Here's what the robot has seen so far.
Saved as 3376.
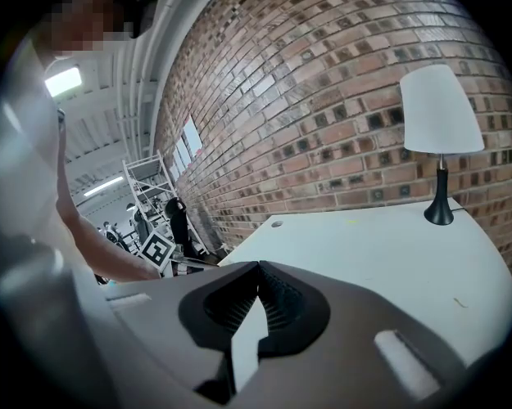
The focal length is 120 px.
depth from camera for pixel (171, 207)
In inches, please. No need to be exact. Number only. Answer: 42
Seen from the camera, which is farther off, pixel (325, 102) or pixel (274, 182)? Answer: pixel (274, 182)
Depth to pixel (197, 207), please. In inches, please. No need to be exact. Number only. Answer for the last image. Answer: 58
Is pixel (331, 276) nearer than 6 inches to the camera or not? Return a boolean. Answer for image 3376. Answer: false
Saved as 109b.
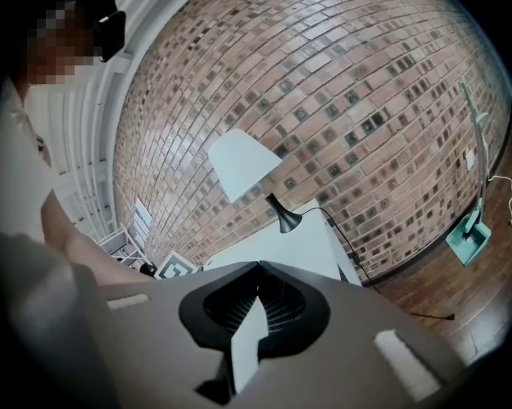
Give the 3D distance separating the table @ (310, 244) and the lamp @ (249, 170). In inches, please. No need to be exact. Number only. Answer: 9
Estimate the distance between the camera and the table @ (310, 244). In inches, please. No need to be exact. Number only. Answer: 11
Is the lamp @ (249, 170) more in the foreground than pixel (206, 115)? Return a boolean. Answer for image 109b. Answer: true
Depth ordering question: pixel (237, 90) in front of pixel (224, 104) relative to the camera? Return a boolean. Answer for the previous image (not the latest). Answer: true
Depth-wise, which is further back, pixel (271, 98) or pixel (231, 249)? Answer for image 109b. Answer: pixel (231, 249)
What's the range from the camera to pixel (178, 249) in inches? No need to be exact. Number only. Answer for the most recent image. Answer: 41
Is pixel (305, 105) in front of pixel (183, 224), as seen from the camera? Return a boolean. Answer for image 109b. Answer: true
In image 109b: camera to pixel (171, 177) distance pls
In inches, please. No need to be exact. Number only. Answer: 27
